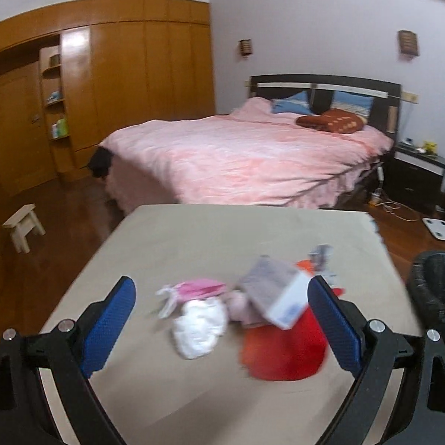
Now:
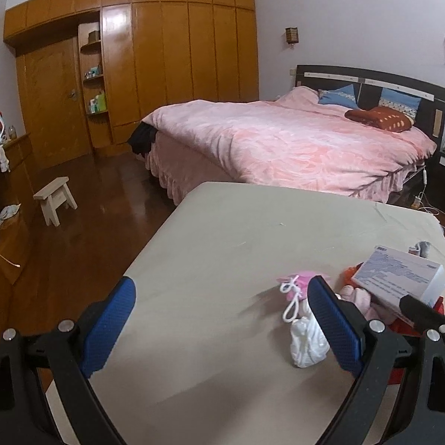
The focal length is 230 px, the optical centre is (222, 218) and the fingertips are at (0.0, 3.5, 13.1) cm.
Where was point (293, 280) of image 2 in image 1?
[176, 287]
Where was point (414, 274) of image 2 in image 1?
[280, 279]
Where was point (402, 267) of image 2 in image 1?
[274, 273]
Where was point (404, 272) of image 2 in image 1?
[274, 277]
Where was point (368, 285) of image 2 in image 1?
[246, 289]
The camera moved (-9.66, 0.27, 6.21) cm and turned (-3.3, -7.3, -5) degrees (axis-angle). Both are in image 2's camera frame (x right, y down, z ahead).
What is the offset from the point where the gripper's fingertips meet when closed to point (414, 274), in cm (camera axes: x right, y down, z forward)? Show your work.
Match in image 1: (280, 279)
Lens distortion: too large to triangulate
Depth by eye ≈ 14.9 cm
Right of the camera ≈ 17.5 cm
Down from the camera ≈ 5.1 cm
Offset = (right, down, depth) - fingertips = (17.5, 5.1, 14.9) - (0.0, 3.5, 13.1) = (17.5, 1.6, 1.8) cm
If I closed now, would that point be between the fingertips? no
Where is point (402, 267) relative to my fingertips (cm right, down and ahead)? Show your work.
Match in image 1: (274, 273)
Lens distortion: too large to triangulate
Depth by eye ≈ 16.9 cm
Right of the camera ≈ 17.7 cm
Down from the camera ≈ 4.8 cm
Offset = (right, down, depth) - fingertips = (17.7, 4.8, 16.9) - (0.0, 3.5, 13.1) = (17.7, 1.3, 3.8) cm
If I closed now, would that point be between the fingertips? no
